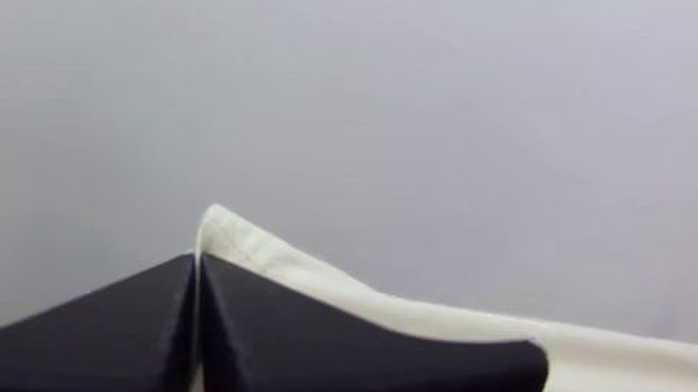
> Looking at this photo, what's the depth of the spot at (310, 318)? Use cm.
I'd say 6.6 centimeters.
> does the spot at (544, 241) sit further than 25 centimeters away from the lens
Yep.
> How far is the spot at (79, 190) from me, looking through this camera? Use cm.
40.2 centimeters or so.
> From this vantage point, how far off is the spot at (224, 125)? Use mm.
Depth: 421 millimeters.
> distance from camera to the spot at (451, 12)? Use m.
Approximately 0.446 meters.
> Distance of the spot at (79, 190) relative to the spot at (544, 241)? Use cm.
Just about 49.1 centimeters.
